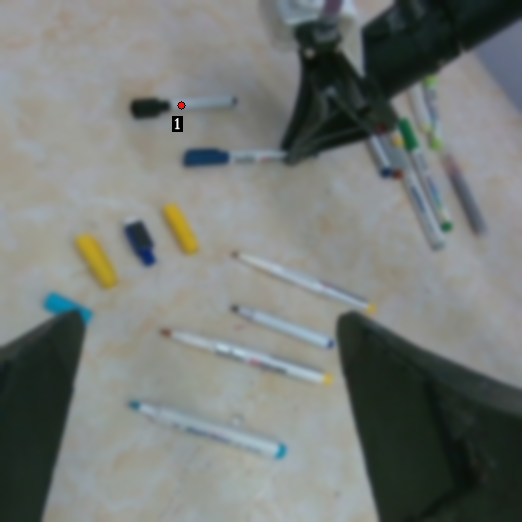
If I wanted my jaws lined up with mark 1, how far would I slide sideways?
About 28 mm to the left.
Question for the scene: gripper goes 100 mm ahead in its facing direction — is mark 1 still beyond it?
yes
